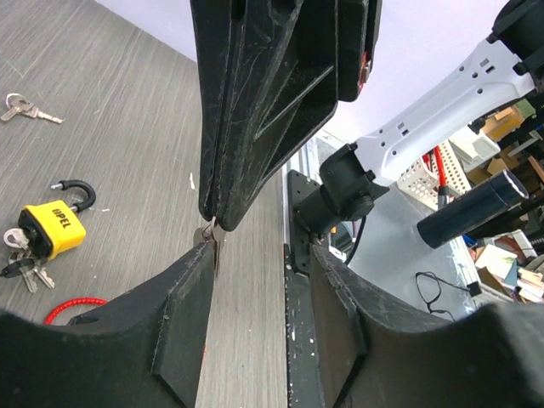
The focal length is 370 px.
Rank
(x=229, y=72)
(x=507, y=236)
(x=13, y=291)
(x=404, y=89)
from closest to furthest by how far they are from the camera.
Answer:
(x=229, y=72)
(x=13, y=291)
(x=404, y=89)
(x=507, y=236)

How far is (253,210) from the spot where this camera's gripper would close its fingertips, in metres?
0.38

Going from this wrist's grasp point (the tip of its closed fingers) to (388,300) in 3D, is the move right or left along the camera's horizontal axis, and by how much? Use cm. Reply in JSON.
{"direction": "right", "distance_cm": 3.3}

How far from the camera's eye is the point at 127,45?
0.57 m

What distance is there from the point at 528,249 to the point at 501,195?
3155 mm

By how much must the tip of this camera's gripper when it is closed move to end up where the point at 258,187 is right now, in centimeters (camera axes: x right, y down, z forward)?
(0.0, -2.6, 0.2)

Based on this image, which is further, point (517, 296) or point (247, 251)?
point (517, 296)

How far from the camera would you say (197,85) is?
24.73 inches

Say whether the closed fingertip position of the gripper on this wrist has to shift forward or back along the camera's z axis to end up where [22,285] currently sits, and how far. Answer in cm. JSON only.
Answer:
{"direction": "forward", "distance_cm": 15.5}

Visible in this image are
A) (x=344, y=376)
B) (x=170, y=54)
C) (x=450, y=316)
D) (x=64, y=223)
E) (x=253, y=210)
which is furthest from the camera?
(x=450, y=316)

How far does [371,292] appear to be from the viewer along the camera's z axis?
0.09m

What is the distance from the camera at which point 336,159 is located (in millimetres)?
511

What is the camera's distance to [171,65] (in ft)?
2.02

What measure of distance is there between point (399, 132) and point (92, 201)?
0.36 metres

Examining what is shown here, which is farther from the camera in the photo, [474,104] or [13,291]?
[474,104]

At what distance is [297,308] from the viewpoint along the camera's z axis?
1.563 ft

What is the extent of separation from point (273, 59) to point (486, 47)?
0.38m

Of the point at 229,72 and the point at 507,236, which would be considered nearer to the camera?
the point at 229,72

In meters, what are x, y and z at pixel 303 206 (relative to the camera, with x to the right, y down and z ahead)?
(0.049, 0.005, 0.567)

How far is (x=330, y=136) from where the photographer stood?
82.3 cm

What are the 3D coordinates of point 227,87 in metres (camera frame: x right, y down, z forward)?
(-0.016, -0.040, 0.127)

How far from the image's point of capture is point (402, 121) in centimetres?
45.5

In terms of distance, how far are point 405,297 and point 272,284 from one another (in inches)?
11.30

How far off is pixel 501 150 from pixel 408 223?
4.22 meters

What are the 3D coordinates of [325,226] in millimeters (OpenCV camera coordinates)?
(81, 34, 556)

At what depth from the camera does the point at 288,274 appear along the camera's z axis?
50.3cm

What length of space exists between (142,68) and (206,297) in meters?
0.53
